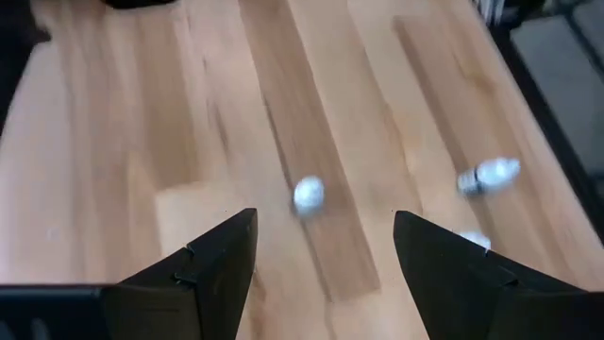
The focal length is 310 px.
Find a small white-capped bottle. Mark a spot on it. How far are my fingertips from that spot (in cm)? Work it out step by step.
Where the fingertips would meet: at (332, 226), depth ~ 11.0 cm
Small white-capped bottle: at (495, 173), depth ~ 19.9 cm
Forward = object depth - fingertip depth = 19.9 - 11.0 = 8.9 cm
Right of the fingertips ~ 11.6 cm
Down from the fingertips ~ -1.9 cm
Distance = sqrt(forward**2 + right**2 + down**2) = sqrt(8.9**2 + 11.6**2 + (-1.9)**2) = 14.7 cm
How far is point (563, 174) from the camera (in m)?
0.250
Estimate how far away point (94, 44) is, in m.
0.236
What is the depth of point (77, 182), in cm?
20.1
